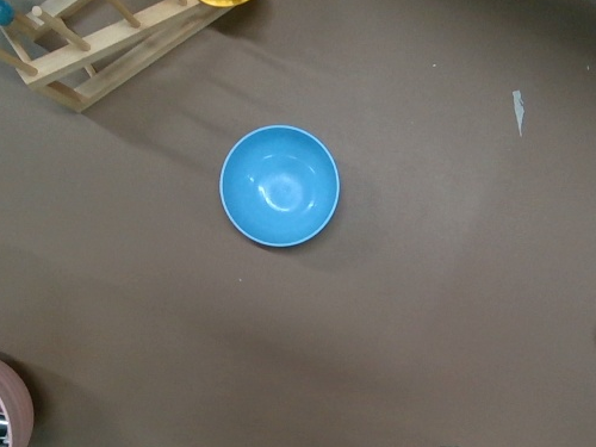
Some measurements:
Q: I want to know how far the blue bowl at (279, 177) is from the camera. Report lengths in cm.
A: 55.1 cm
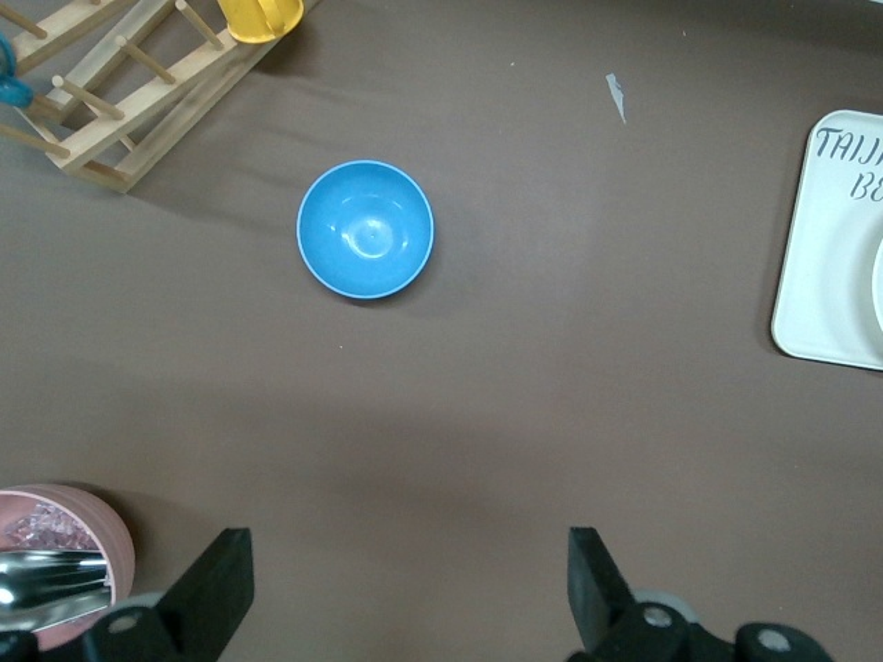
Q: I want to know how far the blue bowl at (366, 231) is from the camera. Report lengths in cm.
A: 55.9 cm
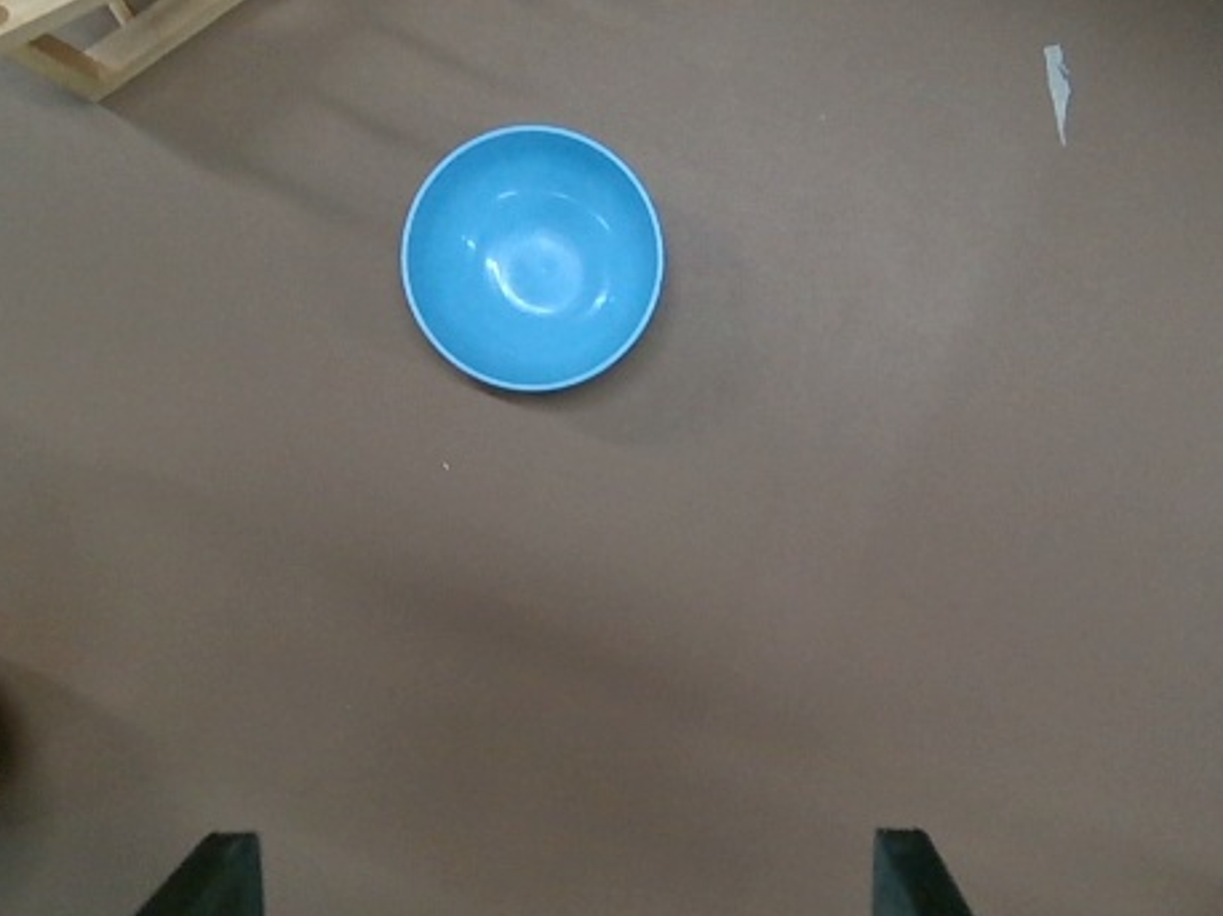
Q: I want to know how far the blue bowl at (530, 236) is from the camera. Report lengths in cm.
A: 56.2 cm
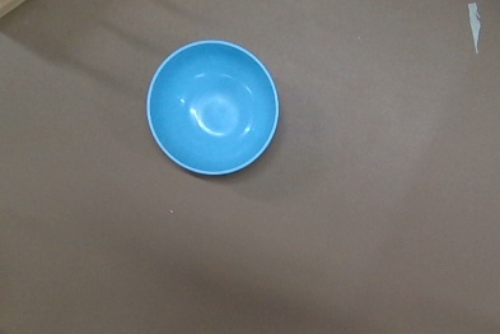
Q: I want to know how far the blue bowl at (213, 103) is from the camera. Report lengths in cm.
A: 53.6 cm
